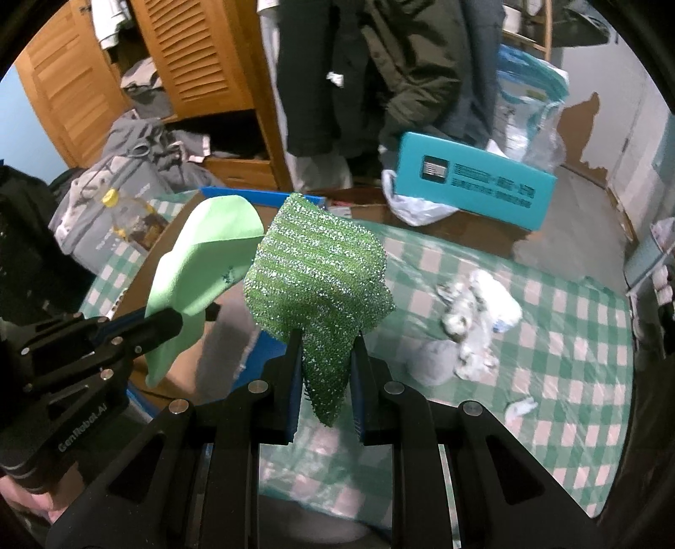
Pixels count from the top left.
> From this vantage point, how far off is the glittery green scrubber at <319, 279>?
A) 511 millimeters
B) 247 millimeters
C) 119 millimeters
C)
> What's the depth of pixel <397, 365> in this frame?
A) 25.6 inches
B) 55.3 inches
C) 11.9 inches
C)
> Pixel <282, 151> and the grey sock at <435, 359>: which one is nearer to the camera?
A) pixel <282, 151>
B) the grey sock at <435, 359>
B)
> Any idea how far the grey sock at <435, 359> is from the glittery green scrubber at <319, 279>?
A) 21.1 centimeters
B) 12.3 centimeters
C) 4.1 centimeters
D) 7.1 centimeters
A)
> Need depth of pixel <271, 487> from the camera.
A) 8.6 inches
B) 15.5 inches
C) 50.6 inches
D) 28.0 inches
A)
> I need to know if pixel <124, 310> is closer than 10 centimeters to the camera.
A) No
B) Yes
A)
